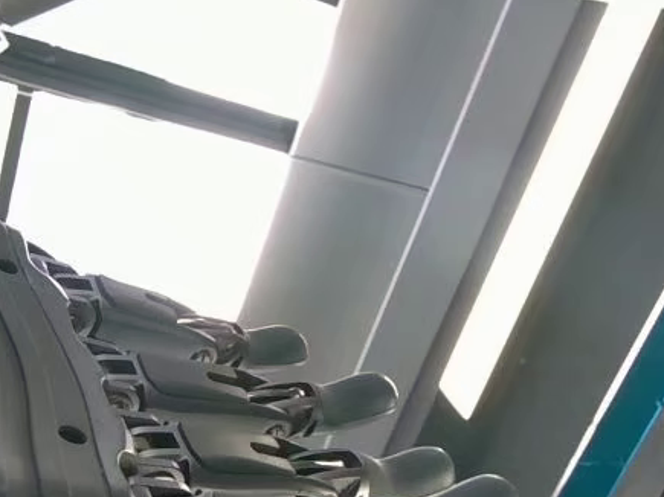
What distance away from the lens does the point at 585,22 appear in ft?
6.579

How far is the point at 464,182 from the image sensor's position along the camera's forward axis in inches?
84.45

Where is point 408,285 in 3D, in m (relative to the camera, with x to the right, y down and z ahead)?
(0.264, 0.128, 2.250)

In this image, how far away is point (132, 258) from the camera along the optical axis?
7.058 ft

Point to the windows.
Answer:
[124, 195]

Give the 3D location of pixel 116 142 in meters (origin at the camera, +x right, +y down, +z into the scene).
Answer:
(-0.644, -0.319, 1.996)

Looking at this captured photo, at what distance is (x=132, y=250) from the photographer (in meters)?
2.142

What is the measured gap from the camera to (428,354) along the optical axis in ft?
7.857

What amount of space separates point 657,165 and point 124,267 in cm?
165.5

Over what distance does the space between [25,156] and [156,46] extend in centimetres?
50.2

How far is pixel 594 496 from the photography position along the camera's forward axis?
4.505 feet

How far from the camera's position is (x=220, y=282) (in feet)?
7.394

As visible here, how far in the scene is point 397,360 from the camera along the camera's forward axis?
2369mm

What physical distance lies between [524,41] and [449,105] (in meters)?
0.309

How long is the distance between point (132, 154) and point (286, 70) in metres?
0.536
